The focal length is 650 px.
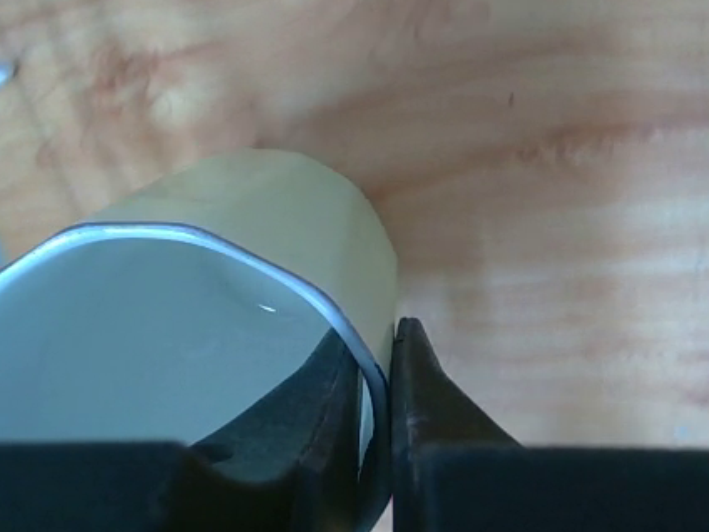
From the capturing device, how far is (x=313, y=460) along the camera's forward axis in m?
0.071

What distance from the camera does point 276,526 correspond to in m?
0.049

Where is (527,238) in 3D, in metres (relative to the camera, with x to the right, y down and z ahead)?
(0.055, -0.009, 0.203)

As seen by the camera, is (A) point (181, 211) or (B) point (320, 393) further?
(A) point (181, 211)

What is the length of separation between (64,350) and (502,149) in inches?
5.18

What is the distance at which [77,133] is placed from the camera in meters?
0.259

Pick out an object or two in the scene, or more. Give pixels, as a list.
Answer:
- yellow-green mug (221, 278)

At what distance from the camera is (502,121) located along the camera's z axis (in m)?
0.195

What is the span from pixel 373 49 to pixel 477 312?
0.092m

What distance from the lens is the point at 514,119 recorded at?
193 millimetres

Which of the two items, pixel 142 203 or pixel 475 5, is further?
pixel 475 5

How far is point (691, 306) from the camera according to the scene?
0.623 feet

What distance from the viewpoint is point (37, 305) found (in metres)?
0.134

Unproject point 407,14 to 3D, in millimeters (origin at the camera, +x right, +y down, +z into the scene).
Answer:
(16, -77, 196)

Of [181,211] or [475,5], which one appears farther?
[475,5]

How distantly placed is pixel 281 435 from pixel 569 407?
0.159m

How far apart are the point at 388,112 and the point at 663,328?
0.110 m

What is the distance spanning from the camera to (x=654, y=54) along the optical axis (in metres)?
0.173
